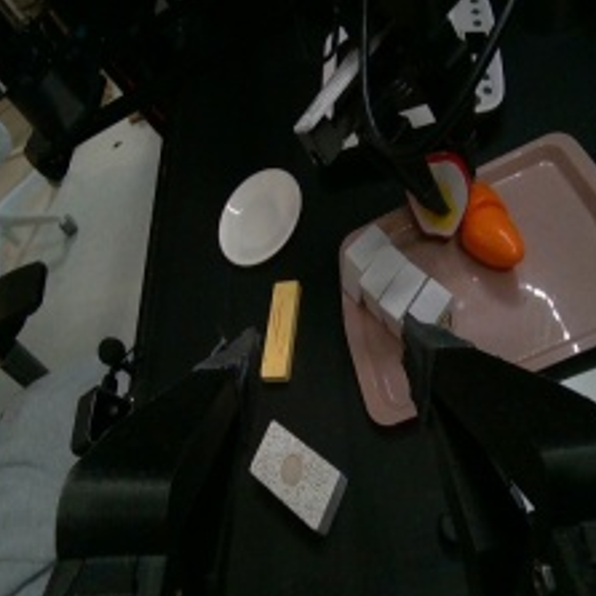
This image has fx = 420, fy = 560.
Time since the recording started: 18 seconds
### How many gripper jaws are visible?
Two jaws.

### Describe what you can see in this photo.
A gripper with two dark jaws reaches over a black table holding a small round dish, a wooden strip, a patterned block and a tray. The tray has some small blocks and a couple of brightly coloured objects on it. A pale floor is visible to the left of the table.

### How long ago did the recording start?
The recording started 18 seconds ago.

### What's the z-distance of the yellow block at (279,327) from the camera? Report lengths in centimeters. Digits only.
43.3

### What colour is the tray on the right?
The tray is pink.

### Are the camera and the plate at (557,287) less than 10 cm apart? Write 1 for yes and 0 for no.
0

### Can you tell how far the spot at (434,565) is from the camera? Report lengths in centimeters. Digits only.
29.5

